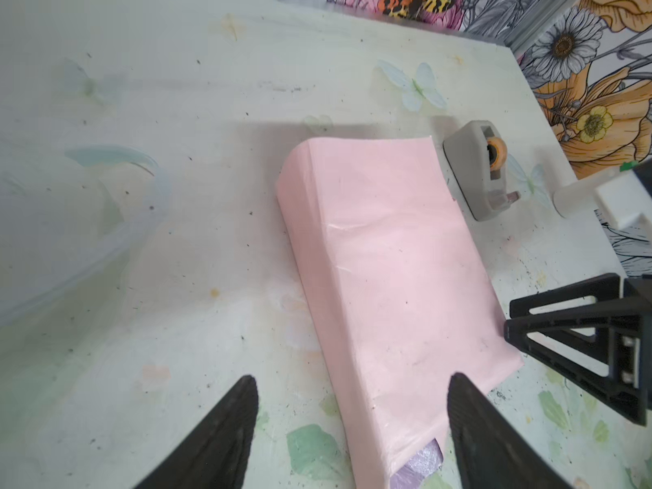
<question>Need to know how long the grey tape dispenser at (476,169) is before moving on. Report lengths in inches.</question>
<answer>4.5</answer>
